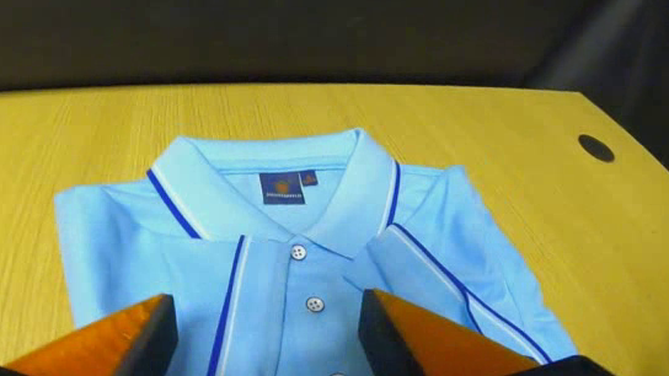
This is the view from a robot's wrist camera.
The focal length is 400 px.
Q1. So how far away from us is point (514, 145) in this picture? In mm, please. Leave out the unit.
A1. 343

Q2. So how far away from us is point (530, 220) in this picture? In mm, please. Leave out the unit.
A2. 267

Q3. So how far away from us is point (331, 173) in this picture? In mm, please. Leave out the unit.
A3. 252

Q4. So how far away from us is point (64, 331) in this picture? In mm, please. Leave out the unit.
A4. 141

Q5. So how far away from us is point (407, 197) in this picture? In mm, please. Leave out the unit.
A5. 246

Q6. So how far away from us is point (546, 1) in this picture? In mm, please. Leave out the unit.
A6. 346

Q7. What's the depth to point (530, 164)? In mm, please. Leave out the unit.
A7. 325

